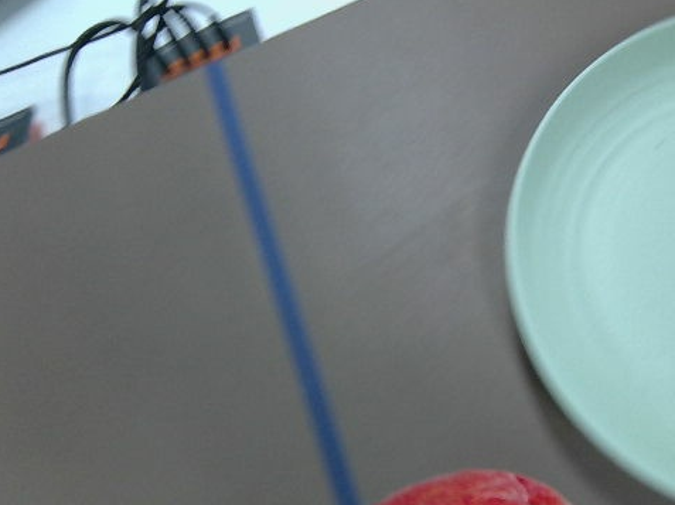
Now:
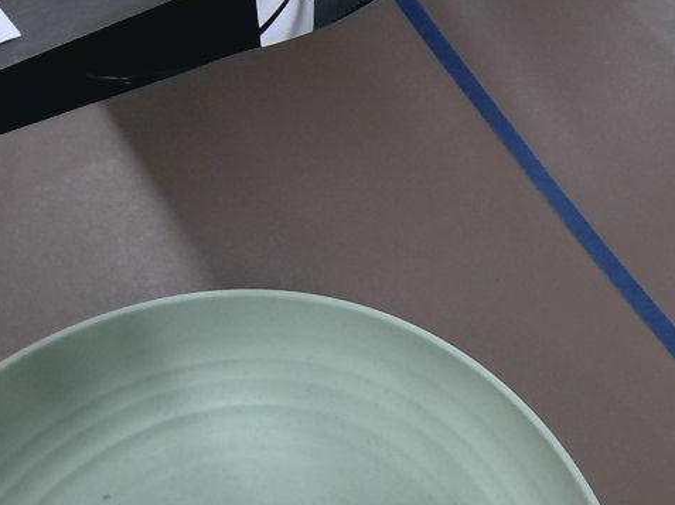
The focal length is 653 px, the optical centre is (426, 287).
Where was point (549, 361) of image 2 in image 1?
out of view
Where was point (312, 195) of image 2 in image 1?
out of view
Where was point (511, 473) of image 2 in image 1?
out of view
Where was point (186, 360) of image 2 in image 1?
out of view
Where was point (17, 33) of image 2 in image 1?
out of view
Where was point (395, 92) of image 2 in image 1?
out of view
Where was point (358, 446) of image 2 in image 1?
out of view
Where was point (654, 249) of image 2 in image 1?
out of view
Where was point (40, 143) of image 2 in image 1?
out of view
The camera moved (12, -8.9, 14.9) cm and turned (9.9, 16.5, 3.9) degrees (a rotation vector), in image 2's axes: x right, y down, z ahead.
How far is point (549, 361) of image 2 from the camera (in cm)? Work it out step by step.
In image 1: out of view, so can't triangulate
Depth: about 25.0 cm
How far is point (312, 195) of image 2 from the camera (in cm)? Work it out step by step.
In image 1: out of view, so can't triangulate
Depth: about 27.1 cm
